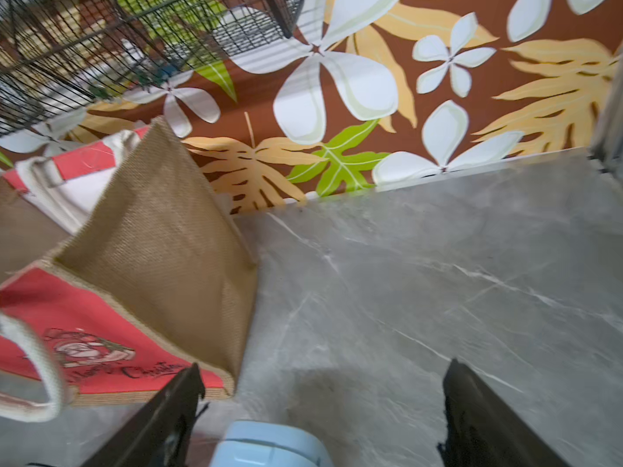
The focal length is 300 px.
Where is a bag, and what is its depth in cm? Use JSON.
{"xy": [129, 303], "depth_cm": 24.4}
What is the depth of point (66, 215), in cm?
38.8
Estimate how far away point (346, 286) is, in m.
0.396
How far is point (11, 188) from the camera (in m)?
0.370
